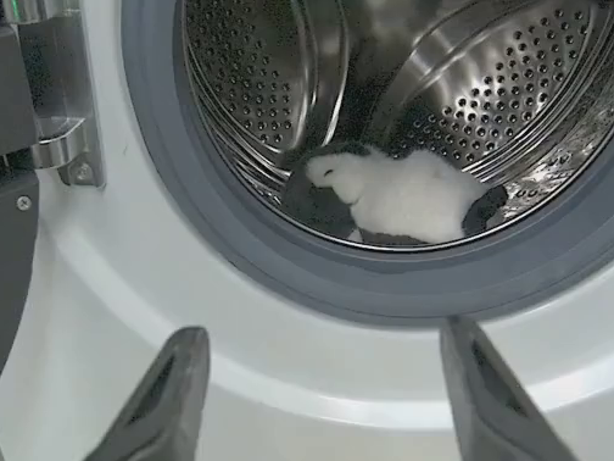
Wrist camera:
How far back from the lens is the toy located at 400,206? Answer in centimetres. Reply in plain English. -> The toy located at 400,206 has a depth from the camera of 53.5 cm.
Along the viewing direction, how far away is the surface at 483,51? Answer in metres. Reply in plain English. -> The depth of the surface at 483,51 is 0.674 m.
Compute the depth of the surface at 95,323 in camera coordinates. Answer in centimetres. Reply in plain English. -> The camera is separated from the surface at 95,323 by 40.3 cm.
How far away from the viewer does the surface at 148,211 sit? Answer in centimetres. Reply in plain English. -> From the viewpoint of this photo, the surface at 148,211 is 38.6 cm away.
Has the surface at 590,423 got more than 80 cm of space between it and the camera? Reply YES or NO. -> NO.
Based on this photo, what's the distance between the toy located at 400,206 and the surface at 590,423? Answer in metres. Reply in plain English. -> In the real scene, the toy located at 400,206 and the surface at 590,423 are separated by 0.235 m, point to point.
